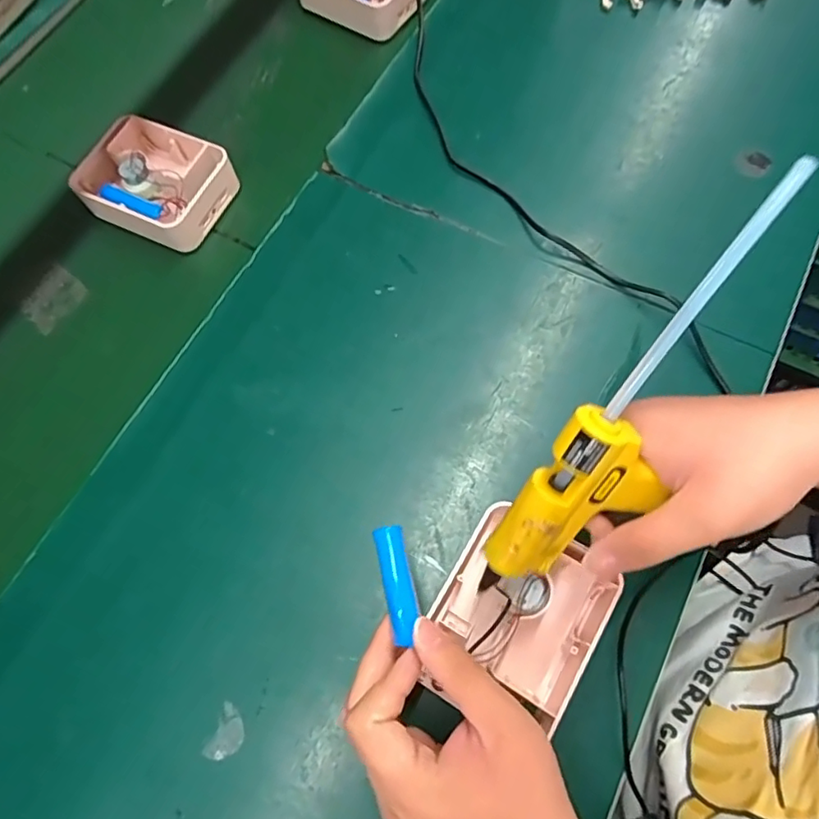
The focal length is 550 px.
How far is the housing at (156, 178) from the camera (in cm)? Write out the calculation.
Opposite edges: (86, 155), (223, 212)
True size ~ 14.3 cm
Size in the image = sqrt((223 - 86)**2 + (212 - 155)**2) = 148 px
Distance from the camera = focal length * true size / size in the image = 550 * 14.3 / 148 = 53.1 cm
